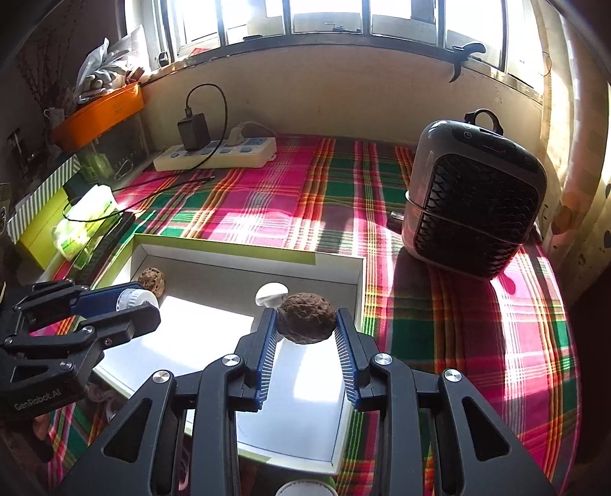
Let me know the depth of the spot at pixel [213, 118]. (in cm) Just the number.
42.7
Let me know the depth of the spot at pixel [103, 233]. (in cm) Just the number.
28.3
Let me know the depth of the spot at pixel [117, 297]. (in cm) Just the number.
12.3
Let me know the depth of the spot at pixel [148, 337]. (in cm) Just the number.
16.9
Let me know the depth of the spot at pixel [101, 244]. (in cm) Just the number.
24.6
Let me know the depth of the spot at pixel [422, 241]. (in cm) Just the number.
18.4
